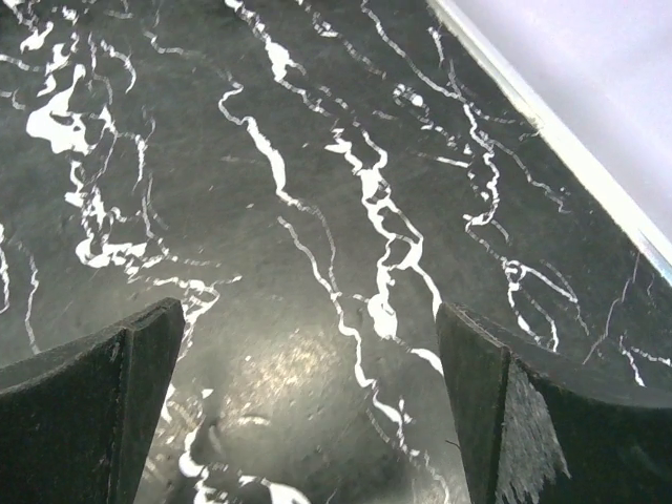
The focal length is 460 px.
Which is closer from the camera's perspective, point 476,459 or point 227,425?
point 476,459

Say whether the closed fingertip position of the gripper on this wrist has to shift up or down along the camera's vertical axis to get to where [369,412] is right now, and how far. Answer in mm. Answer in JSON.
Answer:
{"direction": "down", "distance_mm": 50}

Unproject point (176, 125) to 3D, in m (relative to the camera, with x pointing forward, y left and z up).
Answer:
(0.242, 0.085, 0.068)

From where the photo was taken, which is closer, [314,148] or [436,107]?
[314,148]

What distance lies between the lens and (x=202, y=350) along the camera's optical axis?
199mm

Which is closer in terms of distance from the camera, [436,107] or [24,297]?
[24,297]

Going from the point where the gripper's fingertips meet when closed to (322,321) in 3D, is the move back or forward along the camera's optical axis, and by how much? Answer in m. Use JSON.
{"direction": "forward", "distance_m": 0.061}

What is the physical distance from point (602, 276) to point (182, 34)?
10.66 inches

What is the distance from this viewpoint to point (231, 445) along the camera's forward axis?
18.5 centimetres

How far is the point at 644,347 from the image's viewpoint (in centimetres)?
22.3

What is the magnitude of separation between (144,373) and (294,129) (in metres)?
0.168

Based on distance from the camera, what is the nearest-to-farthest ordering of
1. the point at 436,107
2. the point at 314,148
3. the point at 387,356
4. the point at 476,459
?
the point at 476,459, the point at 387,356, the point at 314,148, the point at 436,107

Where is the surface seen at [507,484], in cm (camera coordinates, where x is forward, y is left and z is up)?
(9.2, -3.5, -4.8)

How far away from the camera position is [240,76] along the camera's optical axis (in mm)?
260

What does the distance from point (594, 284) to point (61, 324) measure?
25.7 cm

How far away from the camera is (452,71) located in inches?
11.06

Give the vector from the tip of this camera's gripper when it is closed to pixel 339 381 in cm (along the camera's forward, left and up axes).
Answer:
(5.2, -1.1, -3.8)

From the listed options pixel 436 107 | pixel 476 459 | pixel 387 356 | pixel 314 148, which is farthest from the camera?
pixel 436 107

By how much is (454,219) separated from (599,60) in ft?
0.434

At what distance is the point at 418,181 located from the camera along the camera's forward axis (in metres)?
0.246

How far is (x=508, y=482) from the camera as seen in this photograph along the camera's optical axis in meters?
0.092

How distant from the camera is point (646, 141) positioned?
0.261 meters

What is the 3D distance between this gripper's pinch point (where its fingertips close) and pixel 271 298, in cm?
6.6

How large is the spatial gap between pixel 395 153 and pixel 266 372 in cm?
13.5

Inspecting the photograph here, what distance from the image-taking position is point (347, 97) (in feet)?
0.864

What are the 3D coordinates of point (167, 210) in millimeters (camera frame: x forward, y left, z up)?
(223, 83, 20)

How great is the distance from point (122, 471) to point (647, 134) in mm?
299
